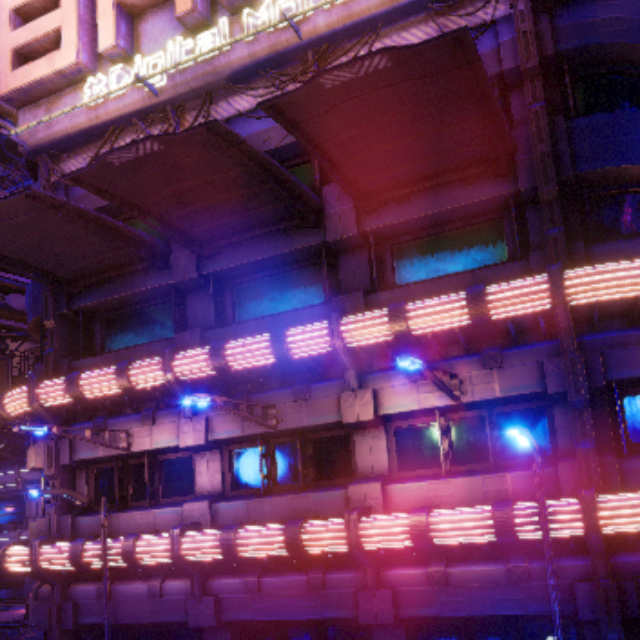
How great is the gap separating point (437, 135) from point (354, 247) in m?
3.82

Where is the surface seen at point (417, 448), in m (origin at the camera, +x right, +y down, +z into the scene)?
(2.44, 3.20, 13.84)

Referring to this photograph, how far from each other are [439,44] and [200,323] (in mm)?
10384

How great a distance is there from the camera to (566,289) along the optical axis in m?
11.5

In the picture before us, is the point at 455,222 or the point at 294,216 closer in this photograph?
the point at 455,222

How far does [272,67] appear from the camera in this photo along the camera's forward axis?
16.9 metres

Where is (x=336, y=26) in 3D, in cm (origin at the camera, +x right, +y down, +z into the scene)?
(58, -714, 1556)

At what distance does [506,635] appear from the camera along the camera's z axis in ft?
38.7

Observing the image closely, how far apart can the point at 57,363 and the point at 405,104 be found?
530 inches

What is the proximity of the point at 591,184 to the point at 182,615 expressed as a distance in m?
15.0

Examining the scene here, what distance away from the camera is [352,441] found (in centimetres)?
1459

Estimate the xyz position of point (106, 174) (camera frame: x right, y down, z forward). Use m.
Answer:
(-4.43, -2.99, 14.09)

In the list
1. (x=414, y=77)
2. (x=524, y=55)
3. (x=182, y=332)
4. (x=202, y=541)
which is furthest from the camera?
(x=182, y=332)

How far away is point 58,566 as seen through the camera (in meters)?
16.9

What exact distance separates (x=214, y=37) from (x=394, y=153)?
7.02m

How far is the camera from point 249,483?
16111mm

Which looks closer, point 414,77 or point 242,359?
point 414,77

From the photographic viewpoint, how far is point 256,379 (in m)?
15.6

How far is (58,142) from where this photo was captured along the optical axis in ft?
66.2

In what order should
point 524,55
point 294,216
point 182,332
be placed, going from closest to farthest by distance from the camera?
point 524,55
point 294,216
point 182,332

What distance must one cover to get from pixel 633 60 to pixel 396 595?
13.8m

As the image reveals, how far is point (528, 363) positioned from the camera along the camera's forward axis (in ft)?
40.1
